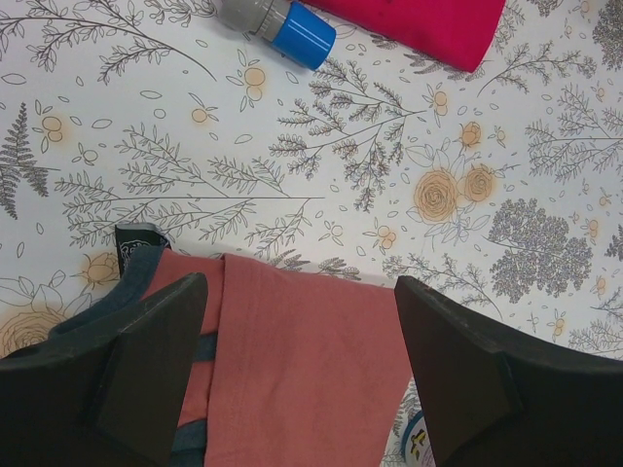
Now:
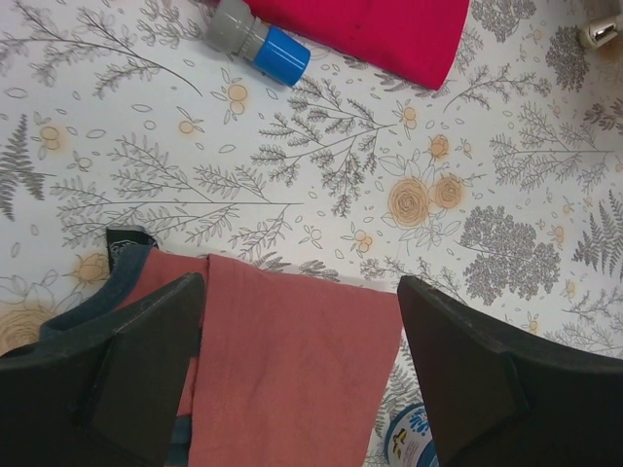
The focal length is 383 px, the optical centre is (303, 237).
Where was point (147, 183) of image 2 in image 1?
[158, 177]
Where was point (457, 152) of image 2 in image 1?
[489, 140]
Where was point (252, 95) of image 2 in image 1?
[271, 79]
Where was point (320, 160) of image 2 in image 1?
[343, 150]
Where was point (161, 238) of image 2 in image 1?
[173, 236]
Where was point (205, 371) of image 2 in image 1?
[221, 375]
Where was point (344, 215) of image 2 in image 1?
[367, 210]
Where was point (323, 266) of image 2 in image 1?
[344, 263]
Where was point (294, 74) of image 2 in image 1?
[317, 56]
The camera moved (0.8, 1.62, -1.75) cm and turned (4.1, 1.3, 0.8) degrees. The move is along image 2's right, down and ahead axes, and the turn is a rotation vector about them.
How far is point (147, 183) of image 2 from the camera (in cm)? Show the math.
Match in image 1: (158, 177)
Lens distortion: small
Without the rotation = (158, 177) rotated by (-4.1, -1.3, -0.8) degrees = (149, 206)
Parallax in y = 206 - 183 = 23 px
Pixels from centre = 206 - 237 = -31 px
Depth = (focal length * move down - pixels from centre * move ahead) / parallax = (383 * 1.62 - (-31) * (-1.75)) / 23 = (620.46 - 54.25) / 23 = 566.21 / 23 = 24.6 cm
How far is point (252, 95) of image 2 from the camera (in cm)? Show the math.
Match in image 1: (271, 79)
Lens distortion: small
Without the rotation = (271, 79) rotated by (-4.1, -1.3, -0.8) degrees = (261, 110)
Parallax in y = 110 - 95 = 15 px
Pixels from centre = 110 - 237 = -127 px
Depth = (focal length * move down - pixels from centre * move ahead) / parallax = (383 * 1.62 - (-127) * (-1.75)) / 15 = (620.46 - 222.25) / 15 = 398.21 / 15 = 26.5 cm
